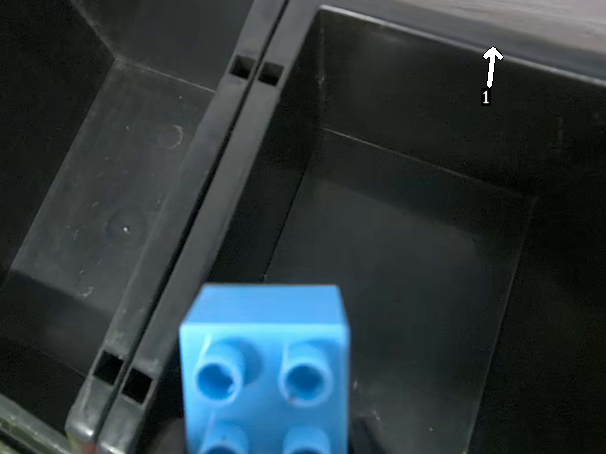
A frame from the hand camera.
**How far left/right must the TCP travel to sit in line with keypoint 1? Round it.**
Right: 6 cm.

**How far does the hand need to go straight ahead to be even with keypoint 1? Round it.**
6 cm.

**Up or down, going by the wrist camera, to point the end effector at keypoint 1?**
Up.

